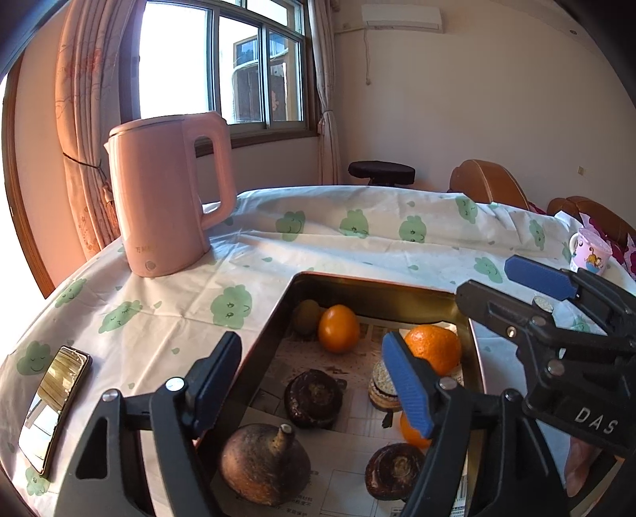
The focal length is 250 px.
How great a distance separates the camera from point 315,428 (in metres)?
0.135

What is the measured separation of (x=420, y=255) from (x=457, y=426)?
293 millimetres

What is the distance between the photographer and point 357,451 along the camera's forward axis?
0.394 feet

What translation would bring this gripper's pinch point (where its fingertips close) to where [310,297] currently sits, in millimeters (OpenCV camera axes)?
(0, -11, 93)

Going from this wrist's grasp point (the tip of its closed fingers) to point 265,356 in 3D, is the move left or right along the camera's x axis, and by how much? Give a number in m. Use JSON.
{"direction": "left", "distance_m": 0.033}

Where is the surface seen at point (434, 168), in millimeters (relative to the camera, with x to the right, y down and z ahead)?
(1225, -1027, 2036)

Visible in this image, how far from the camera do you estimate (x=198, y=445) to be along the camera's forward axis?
0.088 metres

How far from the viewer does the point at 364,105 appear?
1.982 m

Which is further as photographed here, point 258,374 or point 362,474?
point 258,374

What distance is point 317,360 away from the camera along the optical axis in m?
0.184

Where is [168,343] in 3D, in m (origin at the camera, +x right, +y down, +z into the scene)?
(-0.134, 0.067, 0.193)

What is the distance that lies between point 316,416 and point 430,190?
2.543 metres

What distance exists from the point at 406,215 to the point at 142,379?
1.299 ft

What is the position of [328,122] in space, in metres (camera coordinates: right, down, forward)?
(0.167, -1.391, 1.954)

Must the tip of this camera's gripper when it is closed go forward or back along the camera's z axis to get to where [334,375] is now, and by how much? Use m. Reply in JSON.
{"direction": "forward", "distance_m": 0.042}

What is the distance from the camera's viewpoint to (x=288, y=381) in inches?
6.60

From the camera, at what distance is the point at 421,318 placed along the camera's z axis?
20.3 centimetres

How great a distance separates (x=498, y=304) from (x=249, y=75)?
1.902 metres

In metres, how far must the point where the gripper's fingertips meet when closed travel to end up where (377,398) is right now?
0.064

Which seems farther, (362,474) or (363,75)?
(363,75)

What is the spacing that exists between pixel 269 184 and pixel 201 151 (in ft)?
2.107

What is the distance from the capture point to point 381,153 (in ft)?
7.165

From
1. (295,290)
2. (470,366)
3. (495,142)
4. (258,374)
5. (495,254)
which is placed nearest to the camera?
(470,366)

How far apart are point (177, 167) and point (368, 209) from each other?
281mm

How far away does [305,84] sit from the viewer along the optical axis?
1.733m

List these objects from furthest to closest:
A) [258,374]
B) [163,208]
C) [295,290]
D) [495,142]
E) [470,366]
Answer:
1. [495,142]
2. [163,208]
3. [295,290]
4. [258,374]
5. [470,366]

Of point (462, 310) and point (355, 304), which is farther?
point (355, 304)
